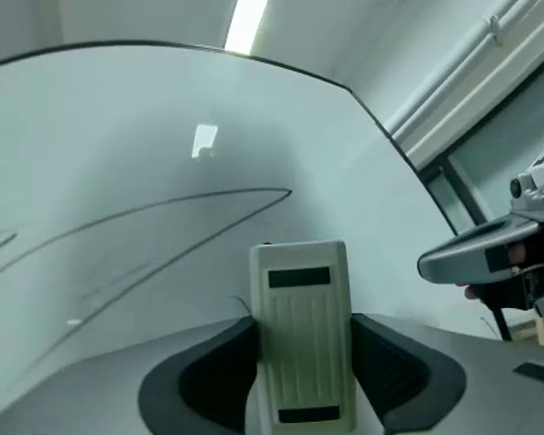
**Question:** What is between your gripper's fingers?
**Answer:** A whiteboard eraser

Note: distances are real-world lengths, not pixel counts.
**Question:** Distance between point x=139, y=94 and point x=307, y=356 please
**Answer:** 0.351 m

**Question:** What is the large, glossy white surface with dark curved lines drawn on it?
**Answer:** A whiteboard

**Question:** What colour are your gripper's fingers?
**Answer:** Black

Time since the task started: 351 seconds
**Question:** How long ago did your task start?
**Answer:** The task started 351 seconds ago.

